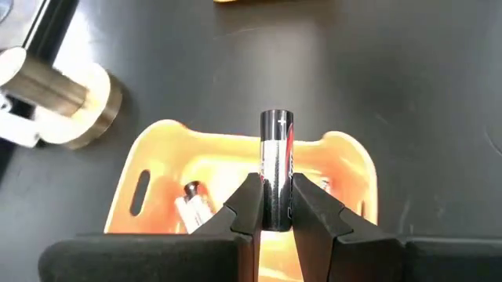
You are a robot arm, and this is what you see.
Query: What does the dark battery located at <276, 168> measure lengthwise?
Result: Approx. 4.8 centimeters.
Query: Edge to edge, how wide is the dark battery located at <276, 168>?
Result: Approx. 1.2 centimeters.
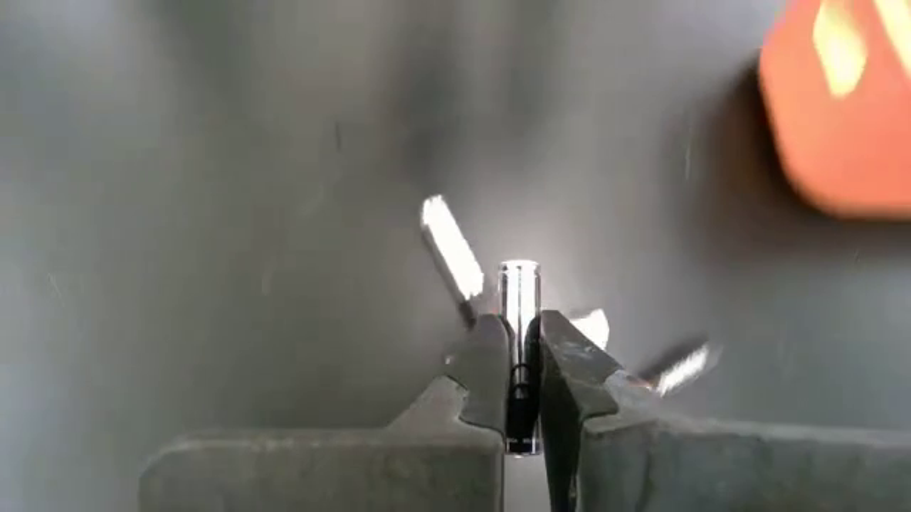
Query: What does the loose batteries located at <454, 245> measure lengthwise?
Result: Approx. 3.9 centimeters.
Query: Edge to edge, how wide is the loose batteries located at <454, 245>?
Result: Approx. 1.3 centimeters.
